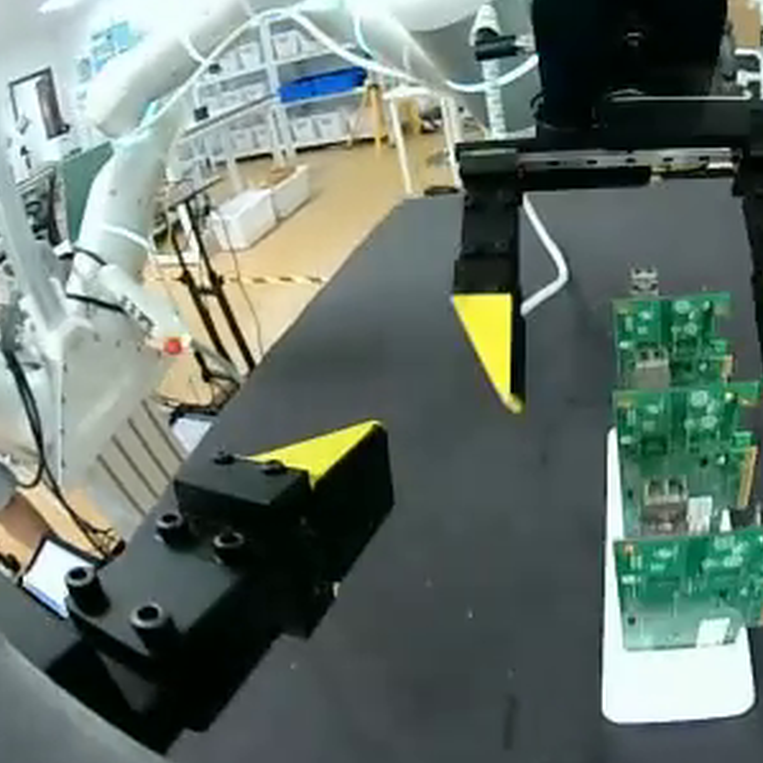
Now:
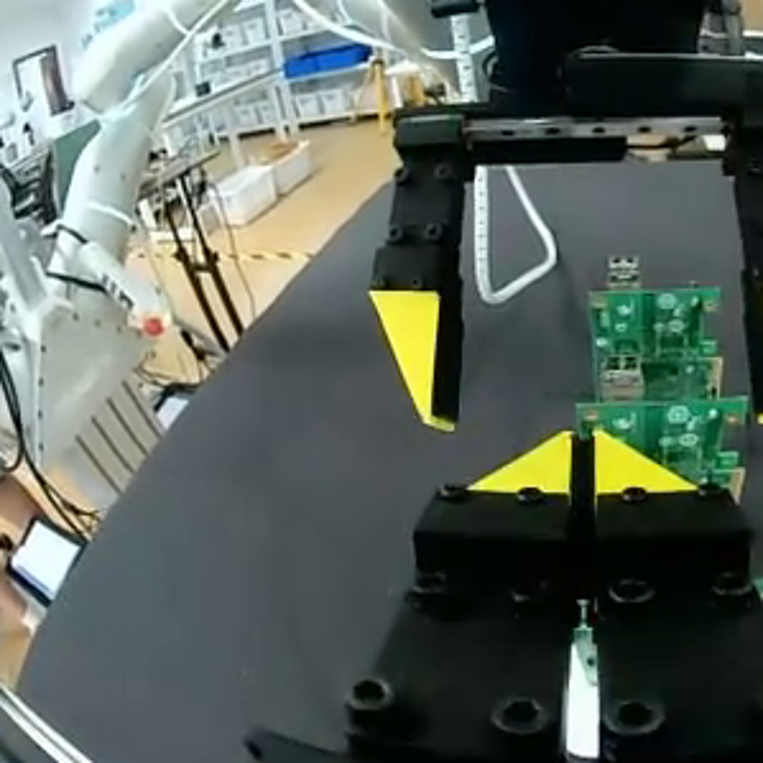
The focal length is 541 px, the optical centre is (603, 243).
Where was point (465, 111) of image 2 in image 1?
[517, 145]
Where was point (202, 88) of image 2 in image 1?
[201, 112]
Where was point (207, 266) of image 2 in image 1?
[213, 290]
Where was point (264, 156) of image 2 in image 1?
[262, 181]
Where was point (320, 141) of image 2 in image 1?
[317, 165]
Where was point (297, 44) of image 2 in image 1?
[292, 68]
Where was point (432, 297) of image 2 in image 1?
[506, 298]
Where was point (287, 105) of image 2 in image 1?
[283, 130]
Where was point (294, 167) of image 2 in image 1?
[293, 191]
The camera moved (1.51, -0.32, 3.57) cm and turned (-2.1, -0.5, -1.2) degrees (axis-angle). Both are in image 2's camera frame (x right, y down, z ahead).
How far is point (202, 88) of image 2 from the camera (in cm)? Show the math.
Same point in image 1: (201, 112)
Lens distortion: too large to triangulate
Estimated depth ≈ 267.5 cm
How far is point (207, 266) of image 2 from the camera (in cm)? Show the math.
Same point in image 1: (213, 290)
Lens distortion: too large to triangulate
Estimated depth ≈ 134.8 cm
